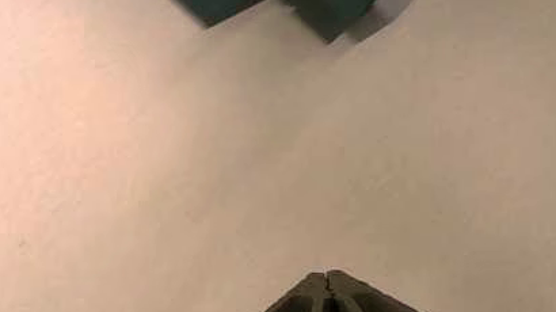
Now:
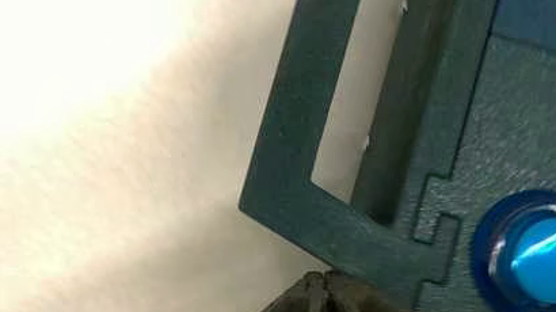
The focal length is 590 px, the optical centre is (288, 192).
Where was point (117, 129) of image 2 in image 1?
out of view
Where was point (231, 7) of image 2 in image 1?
out of view
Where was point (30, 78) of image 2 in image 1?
out of view
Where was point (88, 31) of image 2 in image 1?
out of view
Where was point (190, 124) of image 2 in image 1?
out of view
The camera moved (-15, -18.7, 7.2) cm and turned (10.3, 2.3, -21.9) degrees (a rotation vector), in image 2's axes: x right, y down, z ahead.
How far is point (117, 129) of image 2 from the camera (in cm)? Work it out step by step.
Same point in image 1: out of view, so can't triangulate
Estimated depth ≈ 22.4 cm
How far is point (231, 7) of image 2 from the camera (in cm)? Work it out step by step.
Same point in image 1: out of view, so can't triangulate
Estimated depth ≈ 22.9 cm
